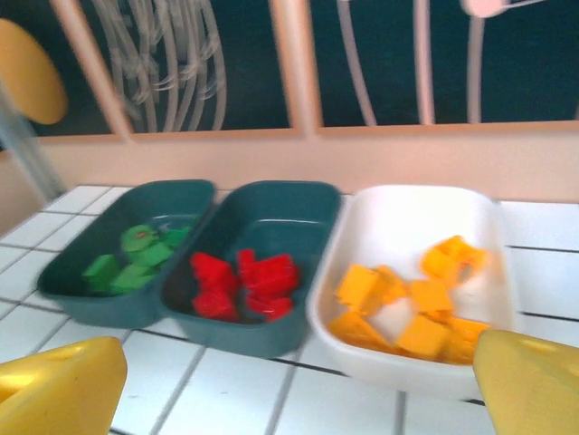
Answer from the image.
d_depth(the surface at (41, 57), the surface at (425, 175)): 10 centimeters.
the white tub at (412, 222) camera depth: 45 centimeters.
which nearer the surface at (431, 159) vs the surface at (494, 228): The surface at (494, 228).
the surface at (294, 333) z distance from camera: 33 centimeters.
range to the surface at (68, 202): 71 centimeters.
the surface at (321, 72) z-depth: 47 centimeters.
